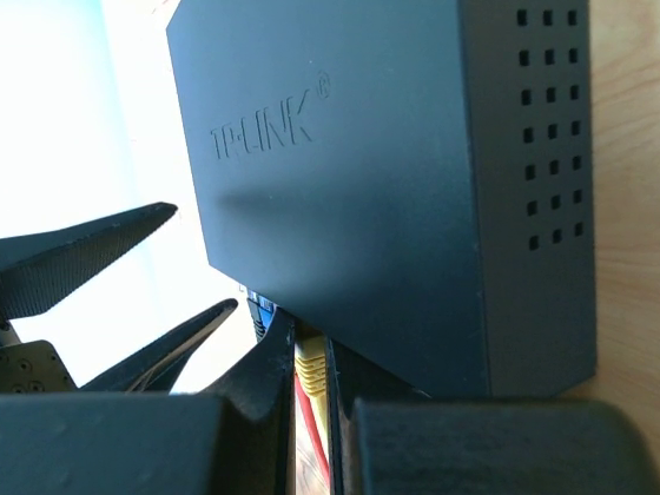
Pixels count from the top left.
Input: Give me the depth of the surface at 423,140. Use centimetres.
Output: It's 6.6 centimetres away.
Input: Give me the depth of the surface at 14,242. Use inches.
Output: It's about 5.9 inches away.
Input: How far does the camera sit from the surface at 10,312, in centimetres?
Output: 16.6 centimetres or so.
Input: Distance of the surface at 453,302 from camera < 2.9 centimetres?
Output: No.
